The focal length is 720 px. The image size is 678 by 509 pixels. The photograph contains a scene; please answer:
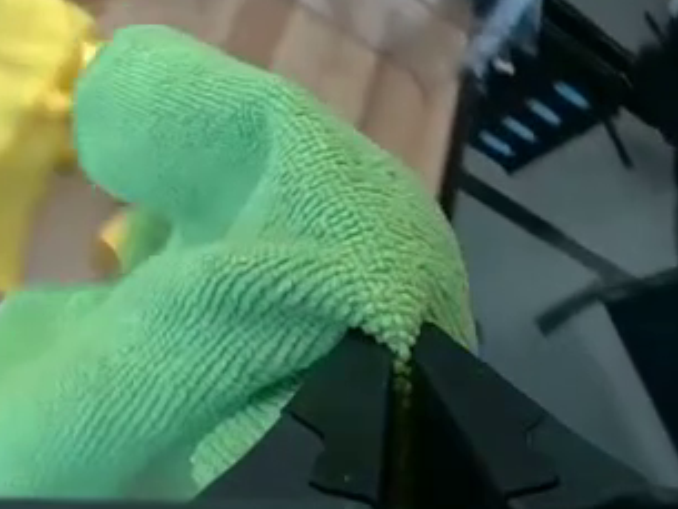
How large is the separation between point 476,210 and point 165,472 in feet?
6.39

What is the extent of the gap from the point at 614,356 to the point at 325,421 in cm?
221.8

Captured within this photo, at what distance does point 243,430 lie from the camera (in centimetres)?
10.6

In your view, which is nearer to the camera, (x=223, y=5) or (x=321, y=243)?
(x=321, y=243)

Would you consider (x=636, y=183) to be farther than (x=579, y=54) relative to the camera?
Yes

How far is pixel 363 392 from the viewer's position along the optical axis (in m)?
0.08

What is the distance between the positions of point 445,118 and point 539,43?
0.679 feet

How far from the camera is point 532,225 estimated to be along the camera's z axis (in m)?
2.12

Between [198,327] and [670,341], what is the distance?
6.544ft

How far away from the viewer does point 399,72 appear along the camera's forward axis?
68.1 cm

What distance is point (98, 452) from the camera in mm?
110

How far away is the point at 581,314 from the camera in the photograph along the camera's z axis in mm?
2094

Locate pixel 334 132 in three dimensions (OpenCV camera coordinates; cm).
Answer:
(-0.1, -2.2, 12.8)

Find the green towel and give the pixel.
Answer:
(214, 276)

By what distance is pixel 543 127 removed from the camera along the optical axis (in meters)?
0.92

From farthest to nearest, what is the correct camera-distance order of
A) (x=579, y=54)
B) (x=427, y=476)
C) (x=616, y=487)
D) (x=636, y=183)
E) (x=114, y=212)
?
(x=636, y=183)
(x=579, y=54)
(x=114, y=212)
(x=427, y=476)
(x=616, y=487)

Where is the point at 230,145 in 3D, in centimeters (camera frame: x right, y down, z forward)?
(-2.1, -2.1, 13.9)

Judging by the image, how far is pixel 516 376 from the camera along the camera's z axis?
1880 millimetres
